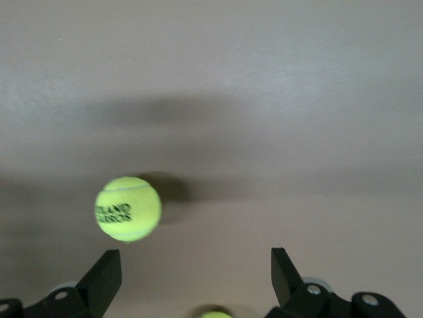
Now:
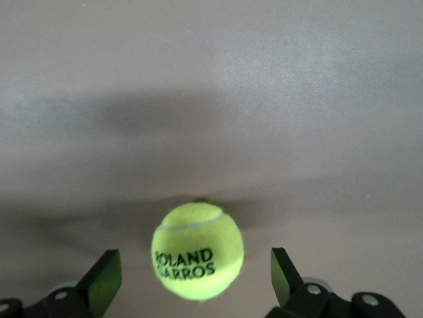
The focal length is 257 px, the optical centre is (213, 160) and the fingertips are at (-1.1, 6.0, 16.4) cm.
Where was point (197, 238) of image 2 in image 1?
[120, 197]
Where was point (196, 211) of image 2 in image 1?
[126, 181]
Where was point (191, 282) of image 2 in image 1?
[116, 225]
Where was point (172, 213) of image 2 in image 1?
[112, 182]
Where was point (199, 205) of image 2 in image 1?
[131, 178]
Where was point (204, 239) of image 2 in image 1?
[125, 198]
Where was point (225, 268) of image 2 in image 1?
[138, 218]
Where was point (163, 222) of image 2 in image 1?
[104, 187]
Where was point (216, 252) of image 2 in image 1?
[133, 207]
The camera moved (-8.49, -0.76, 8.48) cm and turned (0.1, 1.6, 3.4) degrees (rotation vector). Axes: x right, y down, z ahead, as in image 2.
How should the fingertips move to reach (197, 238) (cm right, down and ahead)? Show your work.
Match in image 1: (120, 197)
Lens distortion: small
Without the rotation = (120, 197) rotated by (-0.1, -1.6, -3.4) degrees = (114, 204)
Parallax in x = 114 − 197 = -83 px
Pixels from centre = 114 − 213 = -99 px
Depth = (focal length × move right − pixels from centre × move ahead) / parallax = (257 × (-8.49) − (-99) × 8.48) / (-83) = (-2181.93 − (-839.52)) / (-83) = -1342.41 / (-83) = 16.2 cm
Right of the camera = (x − centre x) × depth / focal length = (197 − 213) × 16.2 / 257 = -1.0 cm
Down from the camera = (y − centre y) × depth / focal length = (238 − 160) × 16.2 / 257 = 4.9 cm
Offset = (right, down, depth) − fingertips = (-1.0, 4.9, 16.2) − (-1.1, 6.0, 16.4) = (0.1, -1.1, -0.2) cm
Would the fingertips close on that exact spot? maybe
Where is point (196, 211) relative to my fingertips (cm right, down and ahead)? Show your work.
Match in image 1: (126, 181)
Lens distortion: small
Without the rotation = (126, 181) rotated by (-0.1, -1.6, -3.4) degrees = (119, 187)
Parallax in x = 119 − 196 = -77 px
Pixels from centre = 119 − 213 = -94 px
Depth = (focal length × move right − pixels from centre × move ahead) / parallax = (257 × (-8.49) − (-94) × 8.48) / (-77) = (-2181.93 − (-797.12)) / (-77) = -1384.81 / (-77) = 18.0 cm
Right of the camera = (x − centre x) × depth / focal length = (196 − 213) × 18.0 / 257 = -1.2 cm
Down from the camera = (y − centre y) × depth / focal length = (211 − 160) × 18.0 / 257 = 3.6 cm
Offset = (right, down, depth) − fingertips = (-1.2, 3.6, 18.0) − (-1.1, 6.0, 16.4) = (-0.1, -2.4, 1.6) cm
Would the fingertips close on that exact spot? no
